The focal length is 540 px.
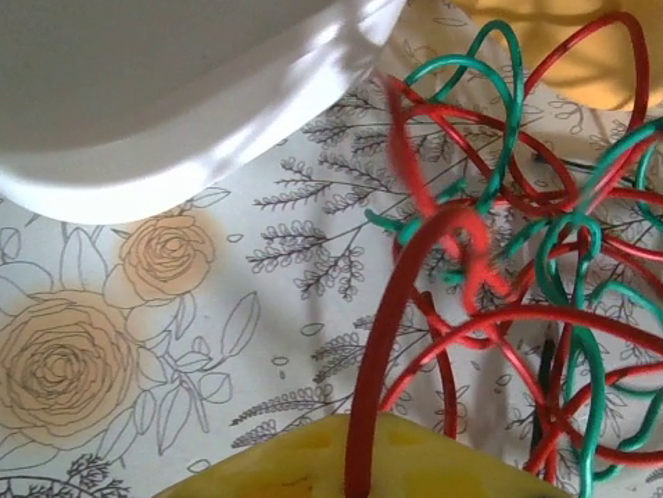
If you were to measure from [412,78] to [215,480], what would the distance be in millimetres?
161

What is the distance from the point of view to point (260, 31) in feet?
0.637

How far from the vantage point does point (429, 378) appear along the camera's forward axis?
6.29 inches

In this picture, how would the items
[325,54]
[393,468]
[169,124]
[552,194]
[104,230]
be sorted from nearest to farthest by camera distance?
1. [393,468]
2. [169,124]
3. [325,54]
4. [104,230]
5. [552,194]

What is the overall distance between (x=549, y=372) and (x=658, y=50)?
0.357 ft

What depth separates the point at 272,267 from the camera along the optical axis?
166 millimetres

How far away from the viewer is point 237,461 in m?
0.075

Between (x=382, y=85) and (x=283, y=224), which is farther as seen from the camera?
(x=382, y=85)

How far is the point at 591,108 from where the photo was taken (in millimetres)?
206

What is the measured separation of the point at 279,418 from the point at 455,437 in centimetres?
5.0

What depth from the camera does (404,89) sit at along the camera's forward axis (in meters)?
0.193

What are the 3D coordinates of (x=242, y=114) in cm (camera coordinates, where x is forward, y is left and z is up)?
(13.1, 2.2, 3.3)

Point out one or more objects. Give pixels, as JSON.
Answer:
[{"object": "red cable", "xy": [371, 369]}]

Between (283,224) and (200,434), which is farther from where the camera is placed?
(283,224)

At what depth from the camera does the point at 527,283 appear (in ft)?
0.562

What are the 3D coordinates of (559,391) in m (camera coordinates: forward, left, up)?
(0.159, -0.068, -0.043)

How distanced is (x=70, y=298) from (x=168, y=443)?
0.049 metres

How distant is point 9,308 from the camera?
0.152m
